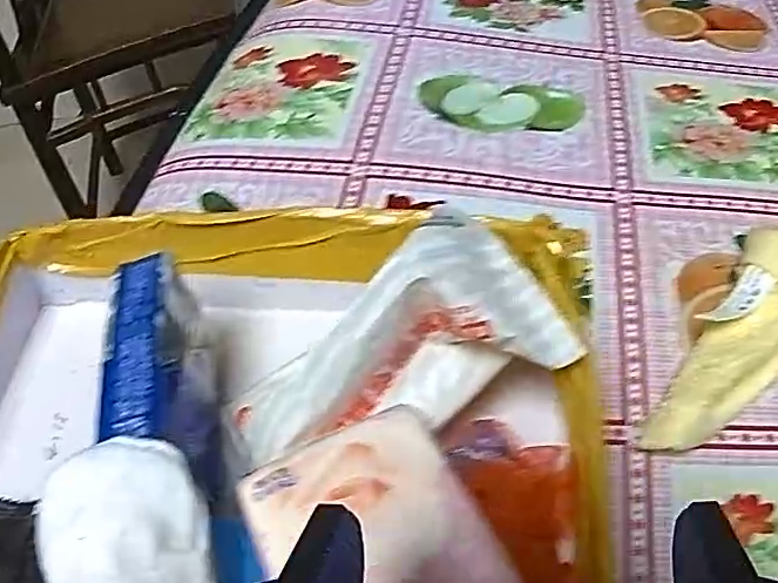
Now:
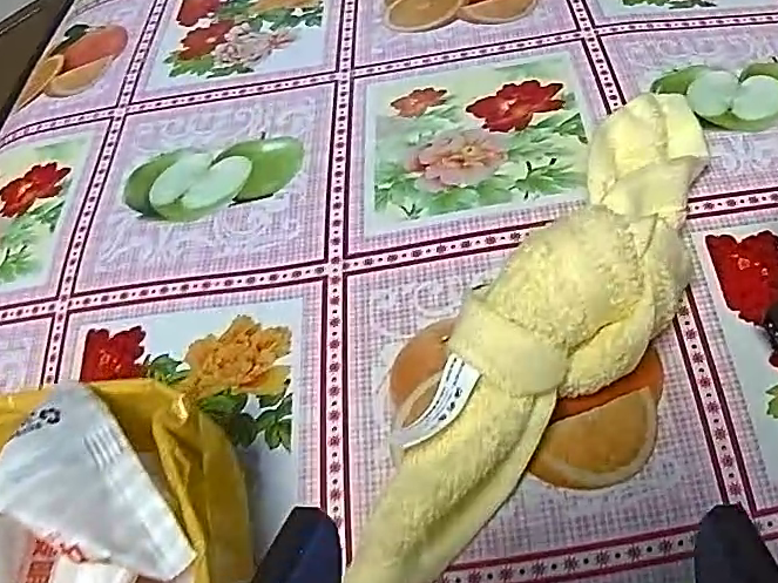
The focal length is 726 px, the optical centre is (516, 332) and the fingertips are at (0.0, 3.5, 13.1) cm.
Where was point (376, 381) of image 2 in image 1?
[664, 284]
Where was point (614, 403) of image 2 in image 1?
out of view
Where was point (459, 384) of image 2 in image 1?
[758, 286]
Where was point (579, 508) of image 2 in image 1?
out of view
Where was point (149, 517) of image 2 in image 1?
[541, 318]
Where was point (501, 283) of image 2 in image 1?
out of view
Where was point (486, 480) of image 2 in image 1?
[762, 364]
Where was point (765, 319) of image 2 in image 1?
out of view
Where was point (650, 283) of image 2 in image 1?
out of view
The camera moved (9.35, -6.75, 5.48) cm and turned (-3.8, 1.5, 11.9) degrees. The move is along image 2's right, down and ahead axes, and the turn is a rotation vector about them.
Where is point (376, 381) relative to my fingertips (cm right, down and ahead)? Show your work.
Same point in image 1: (664, 284)
Lens distortion: small
Corrected for the turn = (664, 284) rotated by (3.8, -1.5, -11.9) degrees = (627, 208)
Disparity in x = 627 - 376 = 251 px
Pixels from centre = 627 - 516 = 111 px
Depth = (focal length × move right - pixels from centre × move ahead) / disparity = (726 × 9.35 - 111 × 5.48) / 251 = (6788.1 - 608.28) / 251 = 6179.82 / 251 = 24.6 cm
Right of the camera = (x - centre x) × depth / focal length = (376 - 516) × 24.6 / 726 = -4.7 cm
Down from the camera = (y - centre y) × depth / focal length = (381 - 332) × 24.6 / 726 = 1.7 cm
From the fingertips = (right, down, depth) - fingertips = (-4.7, 1.7, 24.6) - (0.0, 3.5, 13.1) = (-4.7, -1.8, 11.5) cm
Between the fingers? no
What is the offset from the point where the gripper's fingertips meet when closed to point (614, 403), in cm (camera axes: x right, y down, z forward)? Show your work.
Same point in image 1: out of view, so can't triangulate
Depth ≈ 22.9 cm
Right of the camera = (x - centre x) × depth / focal length = (614 - 516) × 22.9 / 726 = 3.1 cm
Down from the camera = (y - centre y) × depth / focal length = (403 - 332) × 22.9 / 726 = 2.2 cm
From the fingertips = (right, down, depth) - fingertips = (3.1, 2.2, 22.9) - (0.0, 3.5, 13.1) = (3.1, -1.3, 9.8) cm
Between the fingers? no
